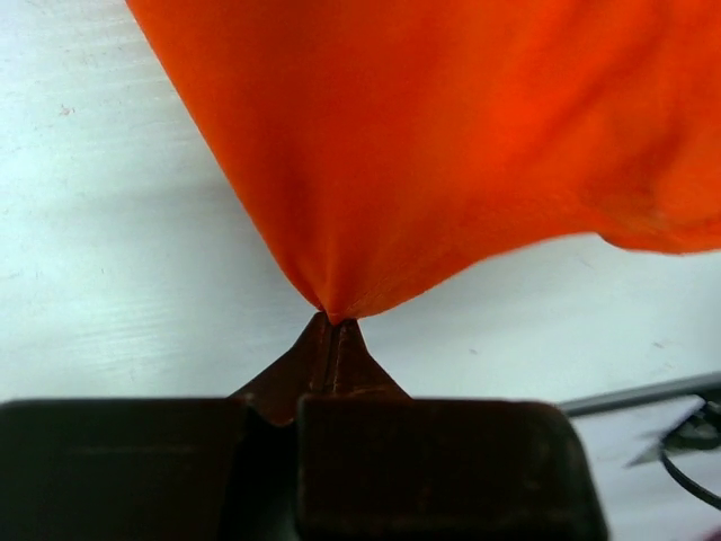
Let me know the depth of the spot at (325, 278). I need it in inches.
That's 5.9 in.
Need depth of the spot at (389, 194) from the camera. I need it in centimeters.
The depth is 14.0 cm.
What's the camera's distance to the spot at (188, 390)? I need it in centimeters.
Maybe 20.0 cm.
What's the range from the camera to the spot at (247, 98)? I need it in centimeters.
I'd estimate 11.7 cm.
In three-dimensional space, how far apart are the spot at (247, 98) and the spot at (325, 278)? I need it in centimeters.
It's about 6.1 cm.
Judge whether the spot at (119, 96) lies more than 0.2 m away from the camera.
no
